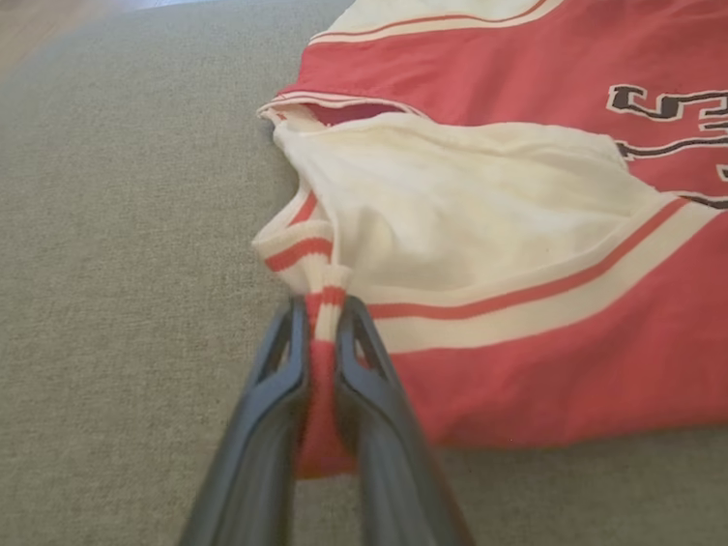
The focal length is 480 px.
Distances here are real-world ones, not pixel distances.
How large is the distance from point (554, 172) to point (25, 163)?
0.245m

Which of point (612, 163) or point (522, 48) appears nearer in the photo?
point (612, 163)

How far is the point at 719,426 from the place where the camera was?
0.143m

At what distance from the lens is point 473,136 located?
0.181 m

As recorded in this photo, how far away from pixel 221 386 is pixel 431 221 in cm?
8.1

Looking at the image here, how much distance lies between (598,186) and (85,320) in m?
0.186

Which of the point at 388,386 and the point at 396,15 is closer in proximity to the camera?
the point at 388,386

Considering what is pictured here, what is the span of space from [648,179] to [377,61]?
0.134 metres

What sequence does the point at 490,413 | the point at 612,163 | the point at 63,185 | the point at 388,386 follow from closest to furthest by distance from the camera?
the point at 388,386 < the point at 490,413 < the point at 612,163 < the point at 63,185

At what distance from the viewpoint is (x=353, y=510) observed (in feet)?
0.423

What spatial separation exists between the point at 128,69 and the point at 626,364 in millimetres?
302

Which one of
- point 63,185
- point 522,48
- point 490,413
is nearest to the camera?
point 490,413

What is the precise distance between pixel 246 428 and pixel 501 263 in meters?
0.093

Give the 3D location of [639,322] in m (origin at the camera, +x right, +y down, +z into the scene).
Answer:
(0.073, 0.013, 0.134)

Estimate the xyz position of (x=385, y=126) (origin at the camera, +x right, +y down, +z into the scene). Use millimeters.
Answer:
(8, -57, 181)

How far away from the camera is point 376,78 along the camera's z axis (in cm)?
22.6

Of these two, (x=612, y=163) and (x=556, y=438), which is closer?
(x=556, y=438)

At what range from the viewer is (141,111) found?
239mm

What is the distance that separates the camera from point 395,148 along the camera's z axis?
0.575ft

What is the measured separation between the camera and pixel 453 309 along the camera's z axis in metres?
0.126

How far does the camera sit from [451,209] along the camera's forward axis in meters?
0.147

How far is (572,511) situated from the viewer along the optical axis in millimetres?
132

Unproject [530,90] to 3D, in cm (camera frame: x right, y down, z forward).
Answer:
(7.6, -8.4, 21.8)
